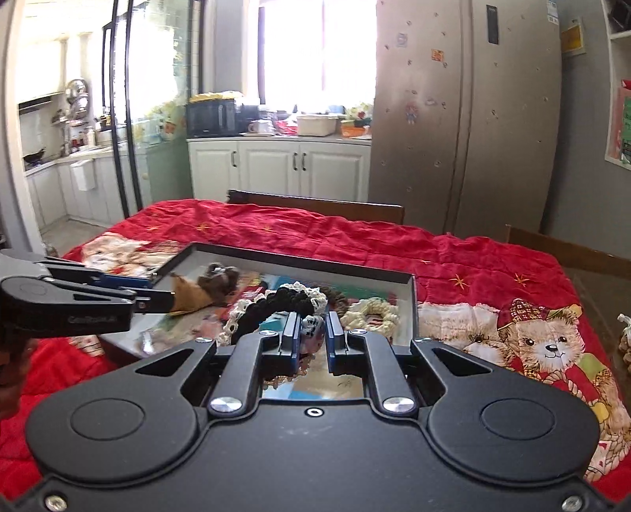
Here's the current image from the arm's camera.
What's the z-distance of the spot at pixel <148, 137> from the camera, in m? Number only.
1.775
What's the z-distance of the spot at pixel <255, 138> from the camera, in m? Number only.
1.801
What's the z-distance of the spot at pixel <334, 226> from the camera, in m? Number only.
0.564
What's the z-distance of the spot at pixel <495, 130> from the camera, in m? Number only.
1.051
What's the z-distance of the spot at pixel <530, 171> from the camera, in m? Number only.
1.061
